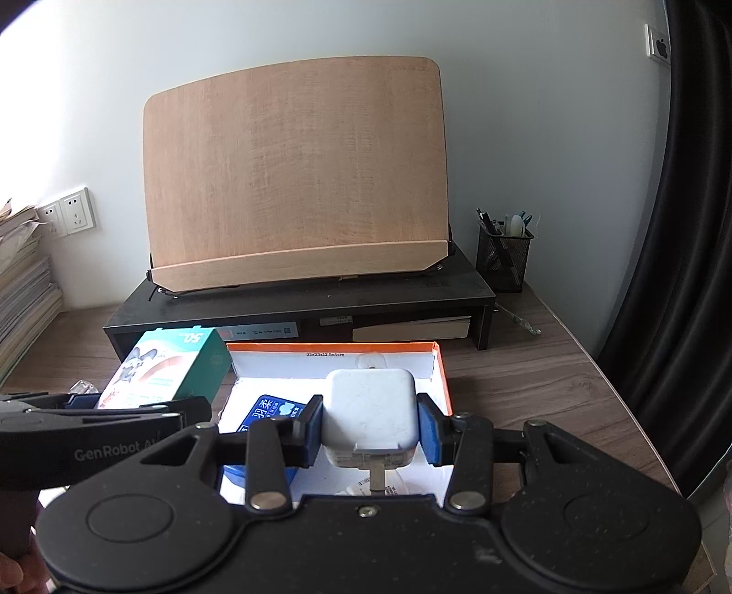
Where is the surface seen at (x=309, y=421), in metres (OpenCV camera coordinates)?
(-0.020, 0.034, 0.108)

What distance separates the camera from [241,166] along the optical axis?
1.186 ft

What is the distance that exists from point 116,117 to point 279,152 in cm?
35.7

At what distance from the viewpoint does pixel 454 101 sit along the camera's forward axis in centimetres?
43.5

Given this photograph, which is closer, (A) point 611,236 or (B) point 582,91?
(B) point 582,91

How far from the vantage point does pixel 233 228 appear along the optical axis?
15.18 inches

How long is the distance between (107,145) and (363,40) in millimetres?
462

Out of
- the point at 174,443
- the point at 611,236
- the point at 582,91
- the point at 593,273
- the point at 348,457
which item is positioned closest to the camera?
the point at 174,443

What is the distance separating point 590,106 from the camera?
427mm

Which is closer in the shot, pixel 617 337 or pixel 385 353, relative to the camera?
pixel 385 353

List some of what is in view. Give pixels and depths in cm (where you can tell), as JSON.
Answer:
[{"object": "mesh pen holder", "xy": [503, 256]}, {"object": "blue packet", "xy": [270, 411]}, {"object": "bandage box", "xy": [169, 366], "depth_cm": 17.6}, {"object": "wooden book stand", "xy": [293, 183], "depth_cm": 37.4}, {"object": "white power adapter", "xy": [371, 411], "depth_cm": 12.5}, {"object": "orange-rimmed box", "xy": [330, 347], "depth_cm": 35.1}]

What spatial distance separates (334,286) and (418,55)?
1.233ft

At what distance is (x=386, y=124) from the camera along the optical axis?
35.6 centimetres

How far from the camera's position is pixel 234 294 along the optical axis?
0.394 metres

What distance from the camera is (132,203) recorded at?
469 millimetres

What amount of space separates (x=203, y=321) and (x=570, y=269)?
66.0 cm

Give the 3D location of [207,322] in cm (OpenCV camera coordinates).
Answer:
(-18.5, 0.3, 36.0)

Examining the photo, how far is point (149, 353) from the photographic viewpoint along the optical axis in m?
0.188
